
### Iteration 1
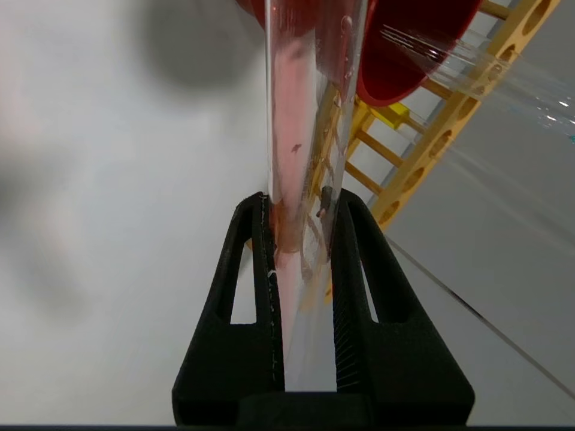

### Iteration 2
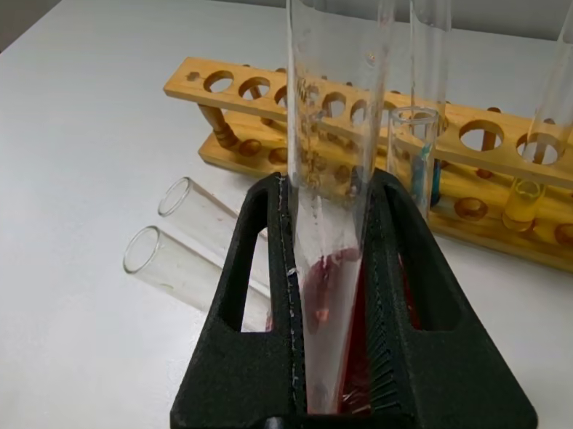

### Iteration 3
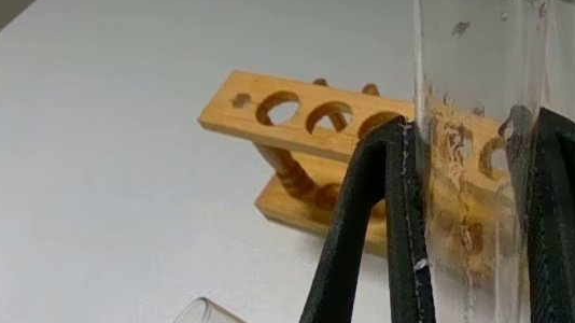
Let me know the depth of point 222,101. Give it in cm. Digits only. 35.8
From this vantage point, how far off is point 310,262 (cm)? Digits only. 38.4
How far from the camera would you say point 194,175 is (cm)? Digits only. 46.7
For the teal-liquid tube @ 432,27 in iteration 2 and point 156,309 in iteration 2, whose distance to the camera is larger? point 156,309 in iteration 2
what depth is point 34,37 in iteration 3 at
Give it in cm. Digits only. 67.1
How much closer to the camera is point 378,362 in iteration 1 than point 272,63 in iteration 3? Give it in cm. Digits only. 44.0
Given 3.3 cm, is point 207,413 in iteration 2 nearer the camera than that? No.
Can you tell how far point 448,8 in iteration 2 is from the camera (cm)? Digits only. 20.1
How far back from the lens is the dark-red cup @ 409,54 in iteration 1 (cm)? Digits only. 17.9
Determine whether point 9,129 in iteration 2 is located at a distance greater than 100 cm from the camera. No.
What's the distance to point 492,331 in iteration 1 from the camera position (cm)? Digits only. 44.0
